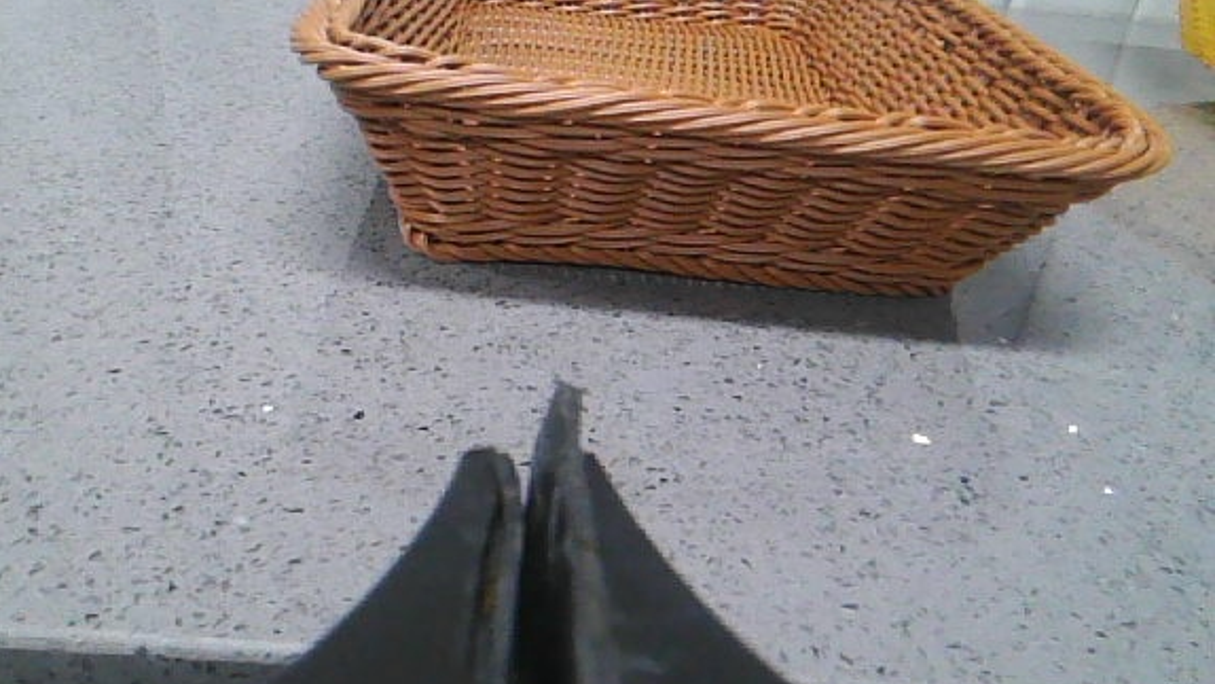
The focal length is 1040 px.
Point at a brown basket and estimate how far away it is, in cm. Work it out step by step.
Location: (708, 147)
Endpoints: (302, 58), (1157, 124)
Size in the image = sqrt((1157 - 302)**2 + (124 - 58)**2) = 858 px
True size ~ 23.3 cm
Depth = focal length * true size / size in the image = 1040 * 23.3 / 858 = 28.2 cm
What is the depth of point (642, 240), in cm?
30.2
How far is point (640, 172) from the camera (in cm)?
27.6
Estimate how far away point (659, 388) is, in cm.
26.5
